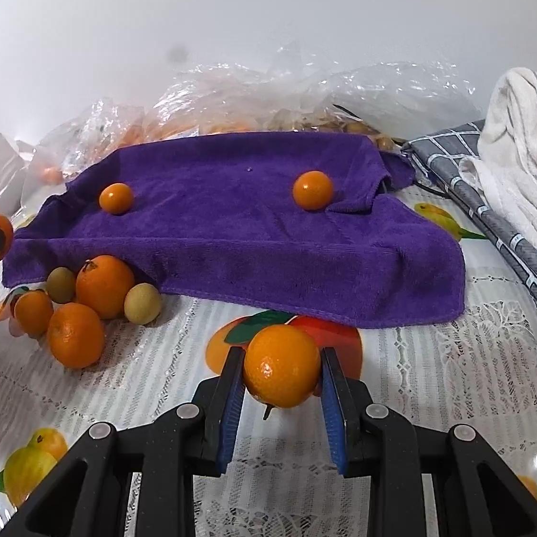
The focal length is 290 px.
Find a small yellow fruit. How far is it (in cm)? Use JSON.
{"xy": [142, 308], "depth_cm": 15.6}
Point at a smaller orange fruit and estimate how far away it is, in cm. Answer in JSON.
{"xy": [312, 190], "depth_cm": 22.1}
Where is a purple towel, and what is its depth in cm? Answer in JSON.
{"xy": [213, 224], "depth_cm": 23.1}
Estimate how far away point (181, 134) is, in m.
0.349
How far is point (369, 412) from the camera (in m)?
0.075
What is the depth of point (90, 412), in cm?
12.5
